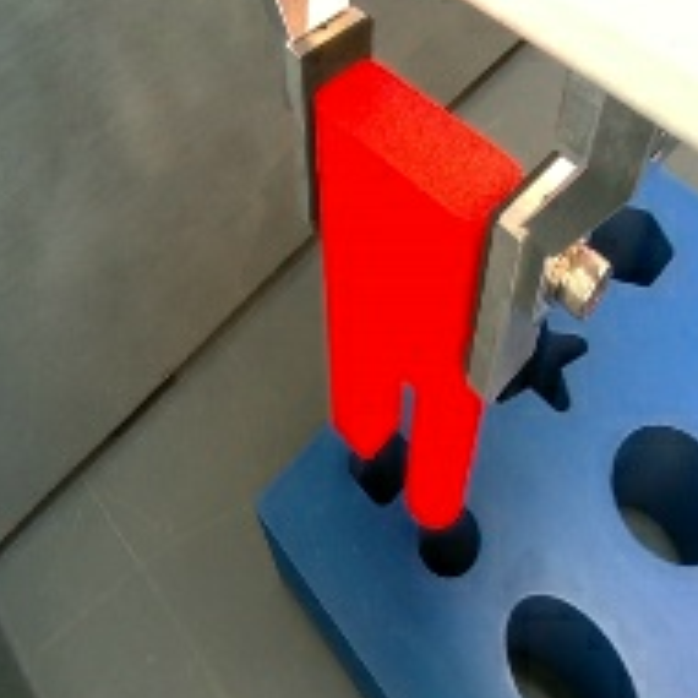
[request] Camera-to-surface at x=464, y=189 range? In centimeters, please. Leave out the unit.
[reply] 12.5
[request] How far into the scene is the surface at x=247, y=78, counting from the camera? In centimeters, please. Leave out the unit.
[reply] 32.9
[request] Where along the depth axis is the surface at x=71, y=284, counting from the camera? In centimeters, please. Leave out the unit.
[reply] 28.5
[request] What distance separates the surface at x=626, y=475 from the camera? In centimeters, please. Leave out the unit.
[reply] 23.4
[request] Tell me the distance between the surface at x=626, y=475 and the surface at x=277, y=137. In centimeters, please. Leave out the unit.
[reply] 22.8
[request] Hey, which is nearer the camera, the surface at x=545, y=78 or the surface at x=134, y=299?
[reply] surface at x=134, y=299
